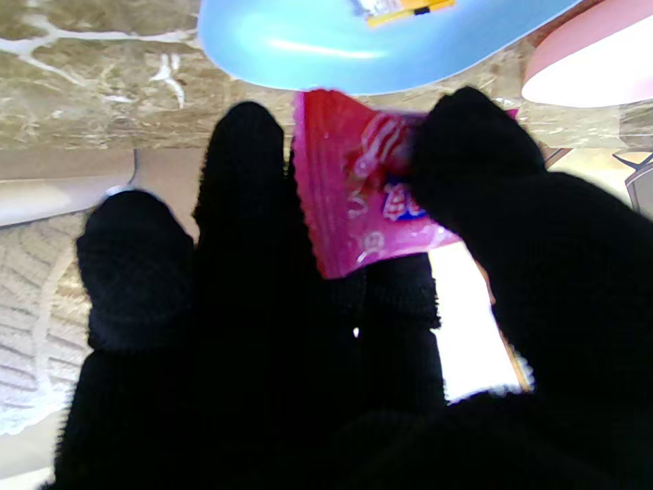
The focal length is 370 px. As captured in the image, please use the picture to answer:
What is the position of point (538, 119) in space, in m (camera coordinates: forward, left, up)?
(0.363, -0.194, 0.116)

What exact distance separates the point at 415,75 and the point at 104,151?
27.9 cm

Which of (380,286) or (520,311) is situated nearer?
(520,311)

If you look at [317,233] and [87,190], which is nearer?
[317,233]

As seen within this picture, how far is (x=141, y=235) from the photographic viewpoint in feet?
0.231

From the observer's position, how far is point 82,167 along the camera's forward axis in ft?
1.030

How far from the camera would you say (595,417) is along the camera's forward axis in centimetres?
5.0

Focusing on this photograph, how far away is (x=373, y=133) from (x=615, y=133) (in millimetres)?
481

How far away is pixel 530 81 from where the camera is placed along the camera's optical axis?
22.4 centimetres

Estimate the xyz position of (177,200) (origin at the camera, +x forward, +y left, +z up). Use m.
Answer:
(0.353, 0.147, 0.044)

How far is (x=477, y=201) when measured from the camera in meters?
0.067

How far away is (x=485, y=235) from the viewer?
0.214 feet

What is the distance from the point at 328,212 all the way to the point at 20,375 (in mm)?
314

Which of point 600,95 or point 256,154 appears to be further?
point 600,95

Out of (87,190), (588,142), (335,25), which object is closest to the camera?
(335,25)

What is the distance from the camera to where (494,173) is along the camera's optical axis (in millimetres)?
70

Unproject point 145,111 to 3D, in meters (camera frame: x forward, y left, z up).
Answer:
(0.252, 0.129, 0.096)

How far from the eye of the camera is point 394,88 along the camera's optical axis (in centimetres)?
21.4

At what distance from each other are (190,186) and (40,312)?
0.559 ft

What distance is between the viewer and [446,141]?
7.5 centimetres

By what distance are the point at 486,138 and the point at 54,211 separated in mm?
363

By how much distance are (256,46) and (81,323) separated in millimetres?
262

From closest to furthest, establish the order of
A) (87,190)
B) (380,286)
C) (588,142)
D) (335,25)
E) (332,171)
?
(332,171), (380,286), (335,25), (87,190), (588,142)
